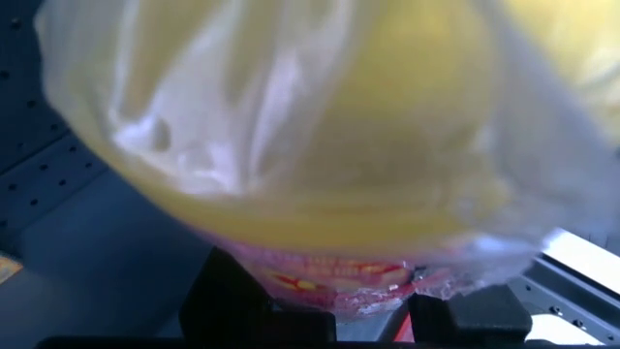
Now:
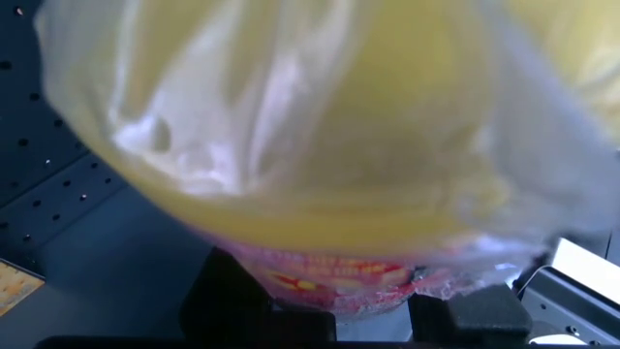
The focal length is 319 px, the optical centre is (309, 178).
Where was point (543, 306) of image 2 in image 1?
[528, 288]
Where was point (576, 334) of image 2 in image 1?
[560, 315]
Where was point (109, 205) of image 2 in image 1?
[91, 190]
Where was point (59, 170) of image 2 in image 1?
[35, 152]
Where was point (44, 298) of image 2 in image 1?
[22, 286]
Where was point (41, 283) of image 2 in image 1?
[18, 268]
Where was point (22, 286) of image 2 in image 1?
[1, 270]
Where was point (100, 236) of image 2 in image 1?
[81, 221]
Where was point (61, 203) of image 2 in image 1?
[39, 187]
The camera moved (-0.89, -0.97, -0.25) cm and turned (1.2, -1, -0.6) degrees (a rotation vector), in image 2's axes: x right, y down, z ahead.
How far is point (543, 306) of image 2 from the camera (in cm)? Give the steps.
Match in image 1: (528, 288)
Lens distortion: small
With the camera's turn undone = (528, 288) rotated by (-1.2, 1, 0.6) degrees = (537, 299)
Parallax in y = 299 − 306 = -7 px, too small to triangulate
Estimated depth ≈ 38.0 cm
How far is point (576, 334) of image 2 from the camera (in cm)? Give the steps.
Match in image 1: (560, 315)
Lens distortion: small
With the camera's turn undone = (560, 315) rotated by (-1.2, 1, 0.6) degrees = (570, 328)
Parallax in x = 570 − 576 = -6 px, too small to triangulate
Estimated depth ≈ 36.2 cm
